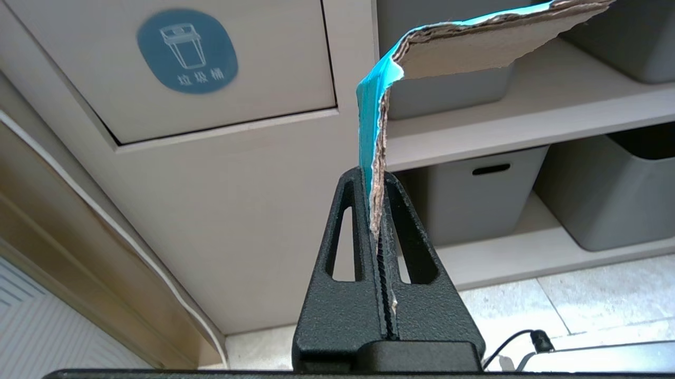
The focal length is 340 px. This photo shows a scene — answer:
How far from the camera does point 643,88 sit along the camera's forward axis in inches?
23.12

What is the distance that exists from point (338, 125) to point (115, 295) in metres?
0.447

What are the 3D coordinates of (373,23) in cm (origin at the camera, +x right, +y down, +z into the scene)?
(4.2, -18.7, 37.7)

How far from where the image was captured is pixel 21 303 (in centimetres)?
43.1

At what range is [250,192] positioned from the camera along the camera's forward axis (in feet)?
1.665

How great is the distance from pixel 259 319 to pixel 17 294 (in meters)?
0.419

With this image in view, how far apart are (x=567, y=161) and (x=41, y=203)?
0.964m

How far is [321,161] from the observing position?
1.604 feet

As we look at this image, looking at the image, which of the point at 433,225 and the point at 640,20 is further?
the point at 433,225

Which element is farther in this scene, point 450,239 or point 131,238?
point 450,239

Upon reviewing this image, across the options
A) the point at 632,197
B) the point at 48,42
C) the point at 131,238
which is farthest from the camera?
the point at 632,197

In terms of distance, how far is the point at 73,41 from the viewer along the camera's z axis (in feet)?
1.157

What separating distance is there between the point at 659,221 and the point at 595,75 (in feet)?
1.212

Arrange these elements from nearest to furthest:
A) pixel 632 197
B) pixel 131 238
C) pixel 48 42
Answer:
pixel 48 42 < pixel 131 238 < pixel 632 197

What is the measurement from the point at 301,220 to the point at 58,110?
0.341 metres

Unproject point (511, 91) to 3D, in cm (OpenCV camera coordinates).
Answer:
(32.2, -18.8, 62.6)

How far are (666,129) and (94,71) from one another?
108.2 cm

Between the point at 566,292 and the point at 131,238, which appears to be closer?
the point at 131,238

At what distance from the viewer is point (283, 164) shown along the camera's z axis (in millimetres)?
482

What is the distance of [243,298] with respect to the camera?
26.99 inches

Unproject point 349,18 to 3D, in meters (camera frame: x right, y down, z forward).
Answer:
(0.015, -0.188, 0.365)

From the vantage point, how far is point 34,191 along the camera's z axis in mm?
419

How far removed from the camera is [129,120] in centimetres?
42.5
